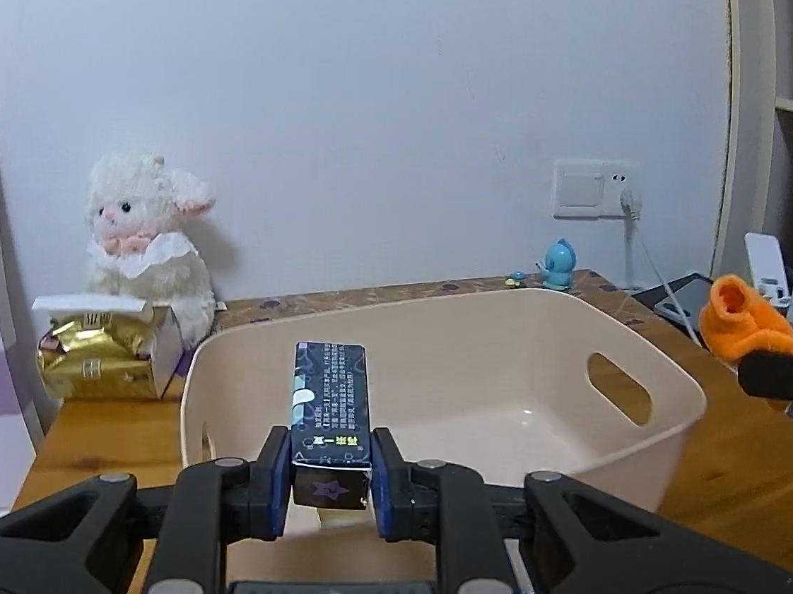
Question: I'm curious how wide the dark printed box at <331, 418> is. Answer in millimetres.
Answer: 22 millimetres

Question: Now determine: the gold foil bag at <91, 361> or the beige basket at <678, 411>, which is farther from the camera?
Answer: The gold foil bag

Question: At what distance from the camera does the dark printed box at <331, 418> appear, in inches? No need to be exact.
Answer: 6 inches

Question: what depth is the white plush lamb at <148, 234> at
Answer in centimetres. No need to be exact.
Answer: 56 centimetres

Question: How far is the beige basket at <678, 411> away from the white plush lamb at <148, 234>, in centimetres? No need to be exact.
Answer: 53 centimetres

